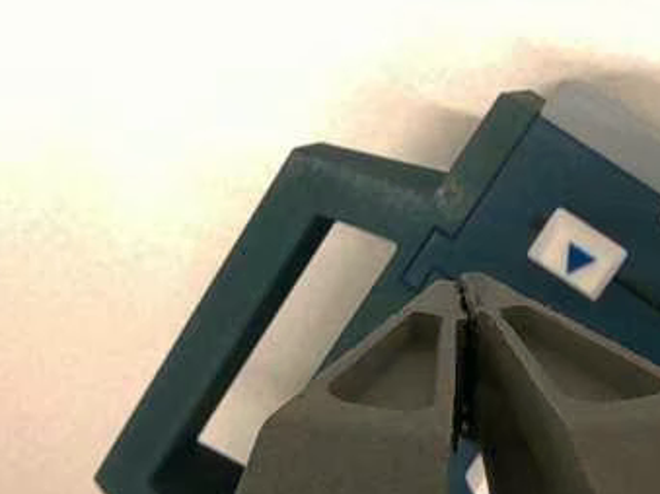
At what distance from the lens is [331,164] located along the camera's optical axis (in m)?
0.219

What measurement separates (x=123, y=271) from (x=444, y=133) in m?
0.143

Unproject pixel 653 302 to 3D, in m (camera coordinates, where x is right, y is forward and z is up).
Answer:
(0.080, 0.201, -0.014)

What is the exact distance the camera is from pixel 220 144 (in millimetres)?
323

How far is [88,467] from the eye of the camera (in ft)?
1.201

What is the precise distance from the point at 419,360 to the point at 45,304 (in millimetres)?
288

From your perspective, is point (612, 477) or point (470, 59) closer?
point (612, 477)

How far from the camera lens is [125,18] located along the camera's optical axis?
327 mm

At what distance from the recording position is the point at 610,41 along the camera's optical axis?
27.0 cm

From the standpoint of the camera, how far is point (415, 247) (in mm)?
215

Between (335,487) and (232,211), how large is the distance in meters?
0.256

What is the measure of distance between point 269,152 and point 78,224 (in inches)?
3.49

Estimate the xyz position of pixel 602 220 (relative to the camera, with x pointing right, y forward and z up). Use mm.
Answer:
(68, 200, 7)

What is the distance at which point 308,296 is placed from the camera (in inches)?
12.62

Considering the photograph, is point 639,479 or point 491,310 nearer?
point 639,479

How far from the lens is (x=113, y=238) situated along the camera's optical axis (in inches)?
13.57

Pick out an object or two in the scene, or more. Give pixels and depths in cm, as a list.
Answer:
- top slider (575, 259): 20.2 cm

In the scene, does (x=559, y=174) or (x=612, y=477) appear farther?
(x=559, y=174)
